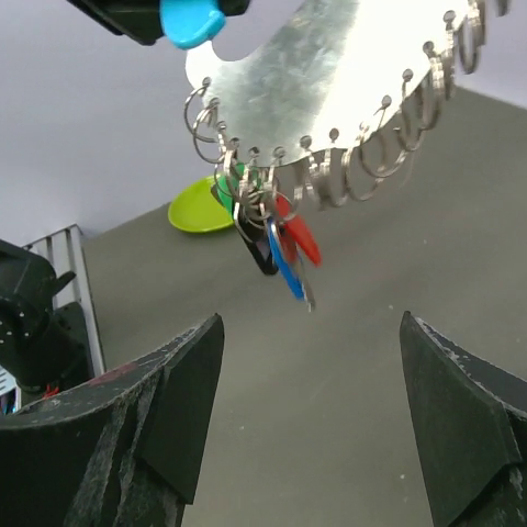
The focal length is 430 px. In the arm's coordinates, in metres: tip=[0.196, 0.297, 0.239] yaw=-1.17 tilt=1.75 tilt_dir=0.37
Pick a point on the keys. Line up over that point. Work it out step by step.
Keys: pixel (281, 244)
Going straight down, the gripper lands: below the image
Gap right in the image ≈ -0.011 m
Gap up in the image ≈ 0.034 m
Image right, in the arm's axes = (cos(yaw), sin(yaw)) = (cos(-1.17), sin(-1.17)) = (0.390, -0.921)
Image up, in the arm's axes = (-sin(yaw), cos(yaw)) = (0.921, 0.390)
Move = gap right * image right + gap up * image up = -0.011 * (0.390, -0.921) + 0.034 * (0.921, 0.390) = (0.027, 0.023) m
New position = tip + move = (0.196, 0.297) + (0.027, 0.023) = (0.223, 0.320) m
Length of the move = sqrt(0.027^2 + 0.023^2) = 0.035 m
Already lined up (within 0.02 m)? 0.035 >= 0.02, so no
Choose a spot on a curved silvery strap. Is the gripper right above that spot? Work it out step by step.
Curved silvery strap: pixel (301, 77)
Going straight down, the gripper lands: below the image
Gap right in the image ≈ 0.009 m
Gap up in the image ≈ 0.044 m
Image right, in the arm's axes = (cos(yaw), sin(yaw)) = (cos(-1.17), sin(-1.17)) = (0.390, -0.921)
Image up, in the arm's axes = (-sin(yaw), cos(yaw)) = (0.921, 0.390)
Move = gap right * image right + gap up * image up = 0.009 * (0.390, -0.921) + 0.044 * (0.921, 0.390) = (0.044, 0.009) m
New position = tip + move = (0.196, 0.297) + (0.044, 0.009) = (0.240, 0.306) m
Length of the move = sqrt(0.044^2 + 0.009^2) = 0.045 m
Lined up (within 0.02 m)? 0.045 >= 0.02, so no
